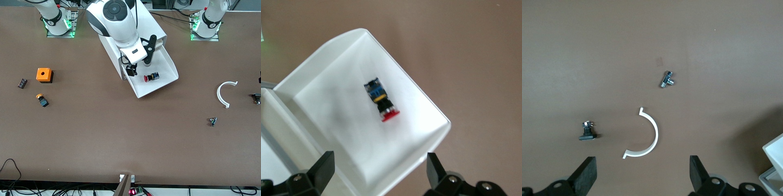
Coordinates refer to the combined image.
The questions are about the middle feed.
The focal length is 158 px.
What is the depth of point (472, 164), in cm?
42.8
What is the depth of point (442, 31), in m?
0.455
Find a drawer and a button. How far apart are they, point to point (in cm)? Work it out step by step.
Drawer: at (335, 106), depth: about 32.5 cm
Button: at (382, 101), depth: about 28.2 cm
Offset across the image: about 10.2 cm
Depth offset = 32.5 - 28.2 = 4.3 cm
Distance = sqrt(offset across the image^2 + depth offset^2) = sqrt(10.2^2 + 4.3^2) = 11.1 cm
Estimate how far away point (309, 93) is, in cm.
33.2
